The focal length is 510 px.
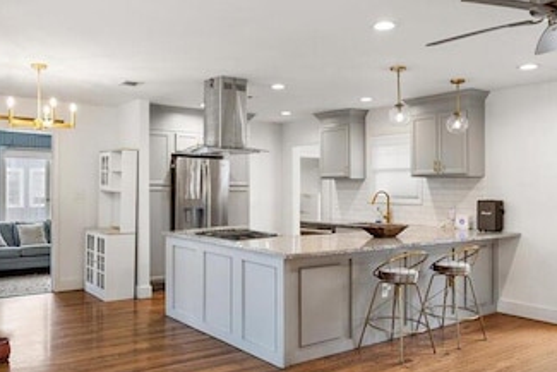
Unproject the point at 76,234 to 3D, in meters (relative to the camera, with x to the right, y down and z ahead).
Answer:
(-2.74, 0.65, 6.70)

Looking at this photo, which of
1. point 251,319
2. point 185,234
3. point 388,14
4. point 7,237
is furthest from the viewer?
point 7,237

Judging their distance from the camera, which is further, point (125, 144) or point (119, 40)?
point (125, 144)

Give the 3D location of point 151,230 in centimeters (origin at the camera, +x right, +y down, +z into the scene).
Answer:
(-173, 61, 682)

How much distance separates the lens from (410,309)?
504cm

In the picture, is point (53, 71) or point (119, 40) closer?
point (119, 40)

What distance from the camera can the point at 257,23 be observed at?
11.5ft

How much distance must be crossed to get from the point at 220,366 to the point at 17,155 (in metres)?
6.95

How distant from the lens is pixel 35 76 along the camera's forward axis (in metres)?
4.98

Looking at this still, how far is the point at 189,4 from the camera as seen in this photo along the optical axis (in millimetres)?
3124

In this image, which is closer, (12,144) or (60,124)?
(60,124)

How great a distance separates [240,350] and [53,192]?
3.58m

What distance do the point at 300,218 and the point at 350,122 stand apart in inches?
110

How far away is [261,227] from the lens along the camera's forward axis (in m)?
8.57

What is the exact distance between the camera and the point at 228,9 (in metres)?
3.22

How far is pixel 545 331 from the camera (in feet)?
17.2

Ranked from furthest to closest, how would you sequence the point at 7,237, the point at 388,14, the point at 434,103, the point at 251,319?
1. the point at 7,237
2. the point at 434,103
3. the point at 251,319
4. the point at 388,14

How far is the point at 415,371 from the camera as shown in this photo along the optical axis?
4005 millimetres

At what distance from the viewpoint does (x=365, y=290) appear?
4.60 m

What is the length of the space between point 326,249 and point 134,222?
3.08 meters

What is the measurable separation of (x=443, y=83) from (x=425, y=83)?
18 centimetres

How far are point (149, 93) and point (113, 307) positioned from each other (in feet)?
8.37

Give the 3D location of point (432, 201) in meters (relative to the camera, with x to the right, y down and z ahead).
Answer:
(1.94, 0.20, 6.64)
